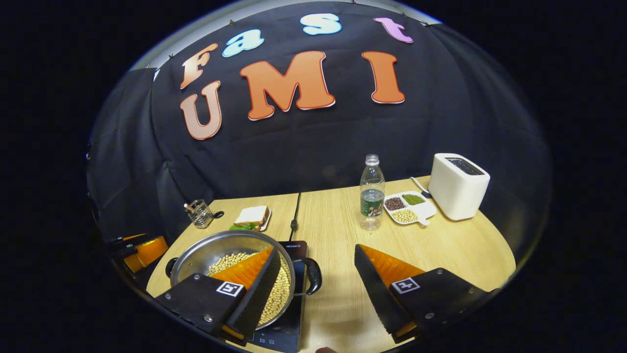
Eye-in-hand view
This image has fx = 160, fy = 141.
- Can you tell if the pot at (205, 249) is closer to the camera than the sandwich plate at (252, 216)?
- Yes.
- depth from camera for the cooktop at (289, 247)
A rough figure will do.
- 31 centimeters.
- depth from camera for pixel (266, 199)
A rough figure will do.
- 63 centimeters.
